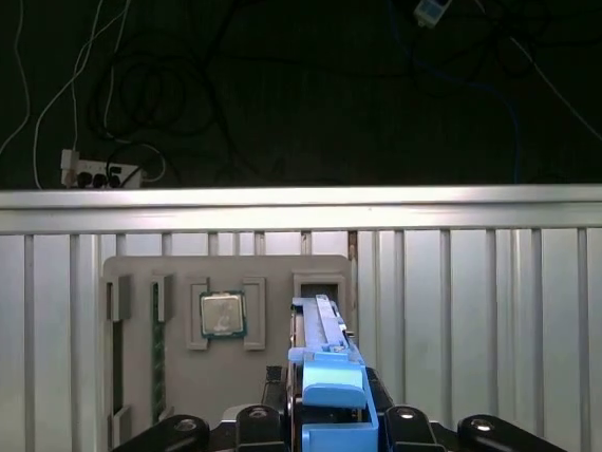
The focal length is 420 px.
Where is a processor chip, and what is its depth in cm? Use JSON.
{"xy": [223, 312], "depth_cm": 33.7}
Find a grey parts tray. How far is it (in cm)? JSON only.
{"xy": [165, 370], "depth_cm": 34.8}
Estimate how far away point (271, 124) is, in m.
1.196
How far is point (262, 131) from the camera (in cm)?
119.6
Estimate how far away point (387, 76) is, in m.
1.197
